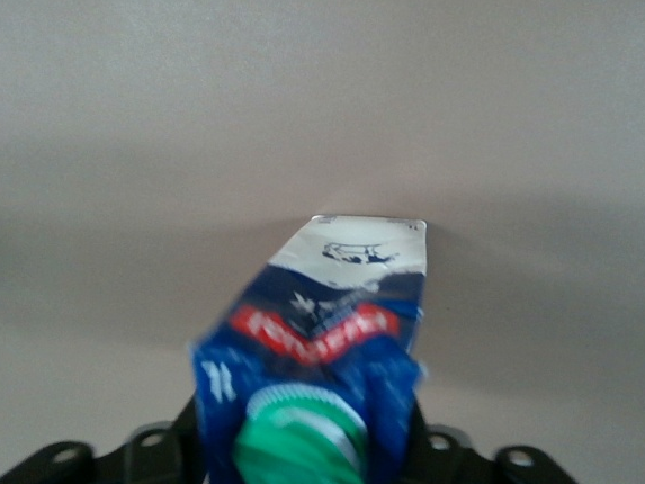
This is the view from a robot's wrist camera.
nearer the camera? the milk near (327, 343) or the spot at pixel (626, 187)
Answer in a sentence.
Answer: Of the milk near (327, 343) and the spot at pixel (626, 187), the shallower in depth is the milk near (327, 343).
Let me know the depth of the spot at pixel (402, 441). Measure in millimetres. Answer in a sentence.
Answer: From where the picture was taken, the spot at pixel (402, 441) is about 117 millimetres away.
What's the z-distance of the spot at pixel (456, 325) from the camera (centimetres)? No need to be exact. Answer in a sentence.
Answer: From the viewpoint of this photo, the spot at pixel (456, 325) is 29 centimetres away.
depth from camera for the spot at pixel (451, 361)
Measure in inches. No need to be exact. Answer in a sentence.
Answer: The range from the camera to the spot at pixel (451, 361) is 12 inches.
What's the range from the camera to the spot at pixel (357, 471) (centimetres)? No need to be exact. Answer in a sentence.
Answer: Looking through the camera, the spot at pixel (357, 471) is about 11 centimetres away.
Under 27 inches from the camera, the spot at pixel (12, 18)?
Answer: Yes.
